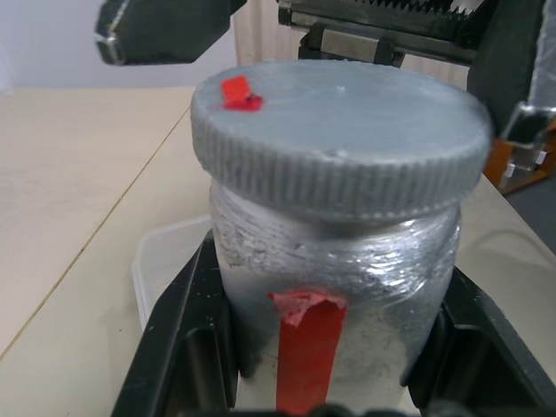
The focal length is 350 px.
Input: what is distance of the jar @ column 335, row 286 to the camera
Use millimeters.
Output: 54
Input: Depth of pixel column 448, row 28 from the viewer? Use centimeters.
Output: 8.3
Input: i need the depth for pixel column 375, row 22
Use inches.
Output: 3.5
